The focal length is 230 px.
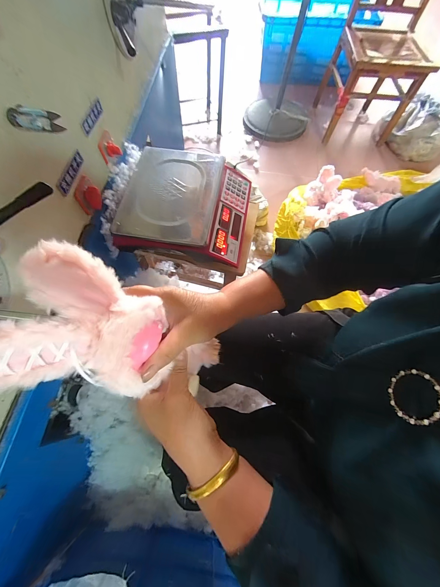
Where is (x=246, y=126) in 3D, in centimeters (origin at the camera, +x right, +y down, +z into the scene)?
(16.9, -106.9, 149.4)

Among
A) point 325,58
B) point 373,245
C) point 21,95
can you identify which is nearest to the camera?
point 373,245

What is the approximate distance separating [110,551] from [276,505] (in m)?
0.621

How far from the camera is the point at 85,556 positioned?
21.33 inches

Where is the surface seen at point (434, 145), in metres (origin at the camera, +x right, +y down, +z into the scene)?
(1.256, -0.863, 1.362)

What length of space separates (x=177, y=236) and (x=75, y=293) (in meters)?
0.350

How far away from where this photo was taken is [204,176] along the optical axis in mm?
600

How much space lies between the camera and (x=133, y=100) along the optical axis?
0.666m

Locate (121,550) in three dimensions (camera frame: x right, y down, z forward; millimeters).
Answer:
(-242, 631, 573)

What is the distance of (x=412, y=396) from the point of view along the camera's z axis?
6.62 inches

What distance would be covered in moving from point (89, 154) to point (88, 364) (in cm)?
50.0

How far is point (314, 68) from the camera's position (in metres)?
1.593

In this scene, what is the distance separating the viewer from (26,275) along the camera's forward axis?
208 mm

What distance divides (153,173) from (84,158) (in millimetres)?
158

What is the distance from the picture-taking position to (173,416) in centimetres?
23.7

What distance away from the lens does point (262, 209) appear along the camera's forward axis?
3.768ft

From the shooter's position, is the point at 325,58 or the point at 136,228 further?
the point at 325,58

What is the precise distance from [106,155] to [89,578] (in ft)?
2.664

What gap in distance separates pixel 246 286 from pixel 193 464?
196 millimetres

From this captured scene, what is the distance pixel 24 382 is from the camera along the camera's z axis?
18.9 cm

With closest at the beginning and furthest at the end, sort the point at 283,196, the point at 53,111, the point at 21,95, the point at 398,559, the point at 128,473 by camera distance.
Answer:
1. the point at 398,559
2. the point at 21,95
3. the point at 53,111
4. the point at 128,473
5. the point at 283,196

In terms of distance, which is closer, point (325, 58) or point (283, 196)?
point (283, 196)

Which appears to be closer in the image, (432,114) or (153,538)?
(153,538)
